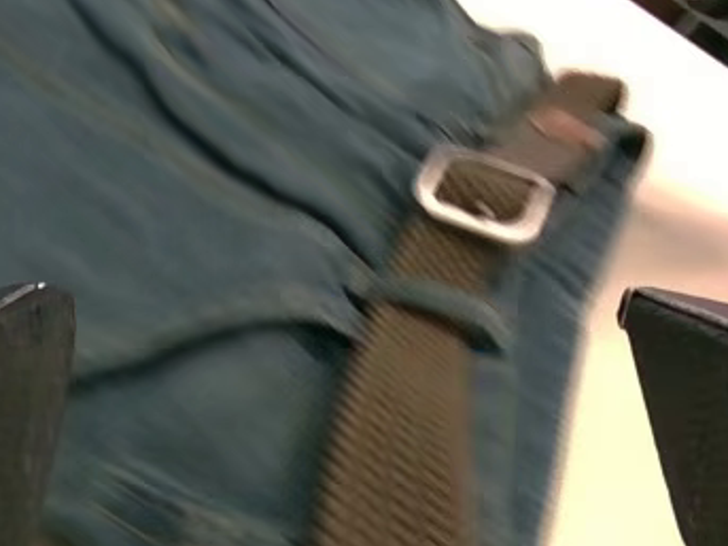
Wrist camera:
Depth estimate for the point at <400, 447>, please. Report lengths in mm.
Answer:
204 mm
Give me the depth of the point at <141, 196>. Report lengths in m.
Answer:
0.244 m
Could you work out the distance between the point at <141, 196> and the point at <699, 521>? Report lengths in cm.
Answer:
19.2 cm
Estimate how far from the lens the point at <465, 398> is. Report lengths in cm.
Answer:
23.3 cm
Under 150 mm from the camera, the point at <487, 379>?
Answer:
no
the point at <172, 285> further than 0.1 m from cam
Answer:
yes
